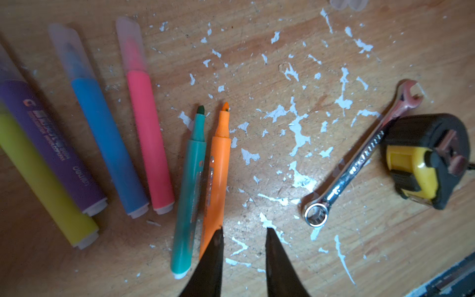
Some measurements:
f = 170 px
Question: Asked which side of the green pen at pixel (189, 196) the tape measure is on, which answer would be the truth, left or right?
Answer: right

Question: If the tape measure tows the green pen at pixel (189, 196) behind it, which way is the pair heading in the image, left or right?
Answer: right

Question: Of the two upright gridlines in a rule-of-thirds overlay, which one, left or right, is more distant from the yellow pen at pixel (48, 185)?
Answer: right

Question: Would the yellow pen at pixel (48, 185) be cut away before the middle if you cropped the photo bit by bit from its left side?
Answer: yes

